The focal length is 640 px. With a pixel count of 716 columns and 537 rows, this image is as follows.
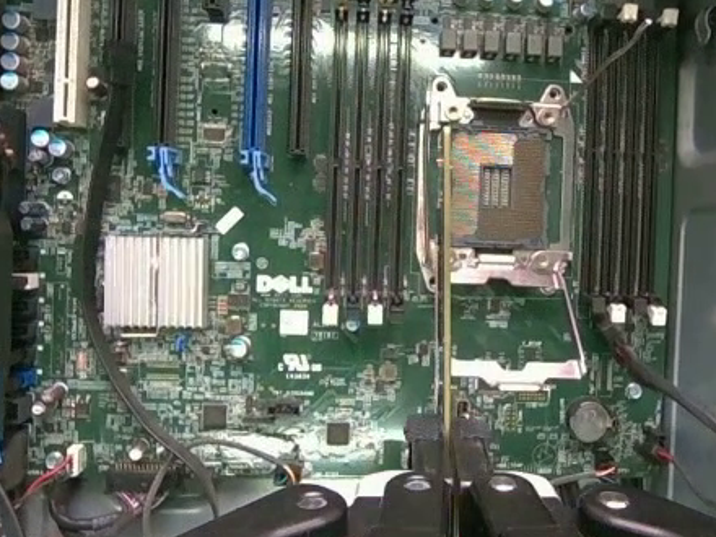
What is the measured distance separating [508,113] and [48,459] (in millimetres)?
271

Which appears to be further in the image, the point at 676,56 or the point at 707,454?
the point at 676,56

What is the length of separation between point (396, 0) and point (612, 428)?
23.3 cm

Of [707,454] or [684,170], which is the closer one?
[707,454]

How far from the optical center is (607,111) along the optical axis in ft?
0.999

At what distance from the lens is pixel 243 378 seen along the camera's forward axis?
1.026ft

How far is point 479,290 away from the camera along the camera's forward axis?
311mm

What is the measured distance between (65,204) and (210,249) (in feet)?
0.227

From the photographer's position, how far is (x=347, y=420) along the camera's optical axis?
314 mm

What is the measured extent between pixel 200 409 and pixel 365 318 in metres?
0.089

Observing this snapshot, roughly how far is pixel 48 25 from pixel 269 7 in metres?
0.101

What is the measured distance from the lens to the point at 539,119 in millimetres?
302

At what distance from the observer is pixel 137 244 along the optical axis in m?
0.301

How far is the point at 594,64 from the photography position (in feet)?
0.994

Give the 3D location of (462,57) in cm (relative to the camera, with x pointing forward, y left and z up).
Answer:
(30.3, -5.1, 10.2)

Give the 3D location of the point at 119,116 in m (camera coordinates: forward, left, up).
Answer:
(0.292, 0.106, 0.068)

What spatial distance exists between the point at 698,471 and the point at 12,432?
313 millimetres

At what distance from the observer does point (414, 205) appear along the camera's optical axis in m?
0.307

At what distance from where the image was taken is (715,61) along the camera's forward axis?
280 mm

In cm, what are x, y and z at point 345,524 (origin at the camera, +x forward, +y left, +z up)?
(10.2, 0.2, -4.0)
